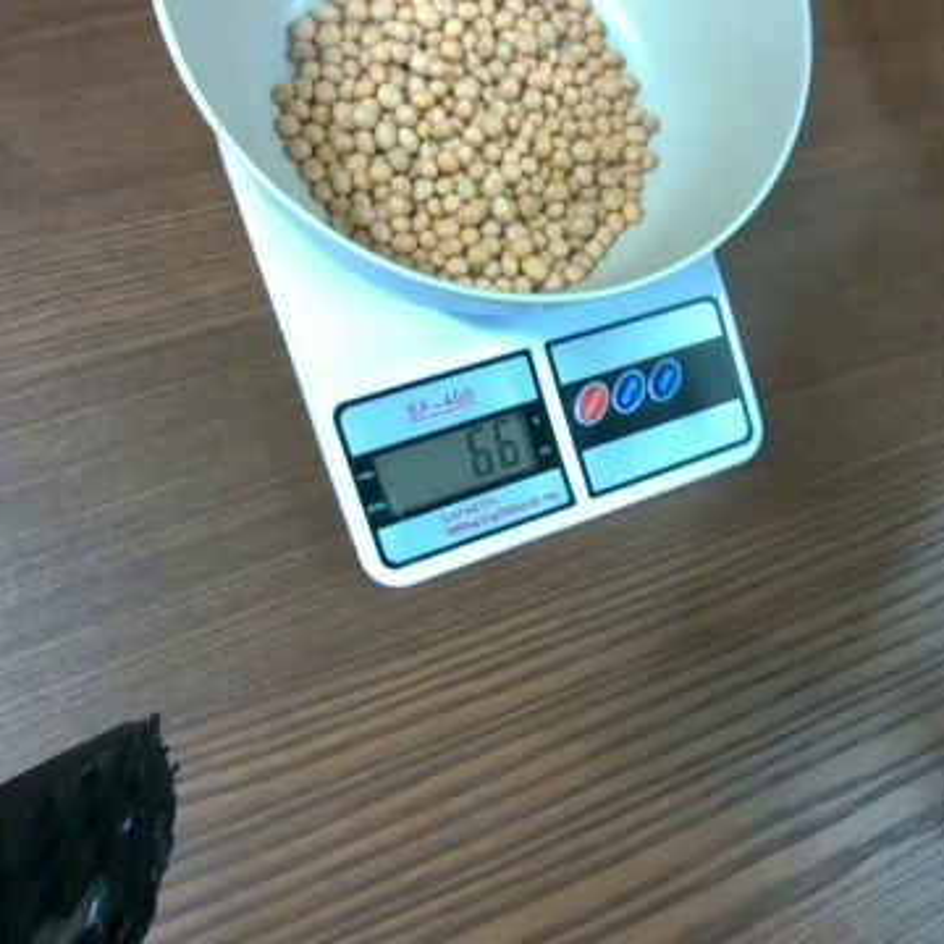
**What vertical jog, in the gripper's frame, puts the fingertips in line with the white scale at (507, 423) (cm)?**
Down: 3.9 cm

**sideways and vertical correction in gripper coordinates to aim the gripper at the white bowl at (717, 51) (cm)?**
Right: 4.1 cm, then up: 7.4 cm

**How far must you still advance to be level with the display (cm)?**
18.4 cm

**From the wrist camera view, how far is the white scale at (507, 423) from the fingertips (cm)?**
19.9 cm

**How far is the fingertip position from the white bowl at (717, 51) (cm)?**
24.4 cm

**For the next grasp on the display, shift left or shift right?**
Left

